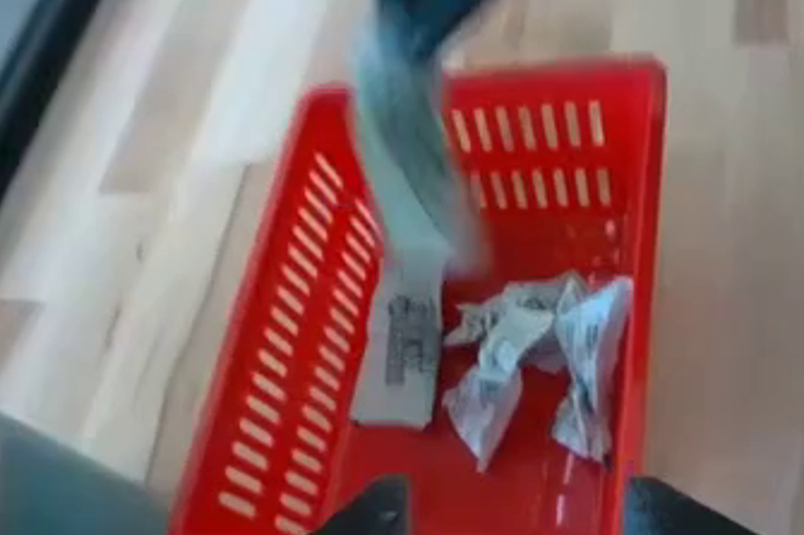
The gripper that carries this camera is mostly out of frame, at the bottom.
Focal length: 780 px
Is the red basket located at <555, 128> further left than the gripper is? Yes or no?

no

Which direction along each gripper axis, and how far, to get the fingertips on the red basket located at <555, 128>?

0.022 m right, then 0.045 m up, then 0.152 m forward

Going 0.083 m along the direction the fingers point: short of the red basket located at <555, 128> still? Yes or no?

yes

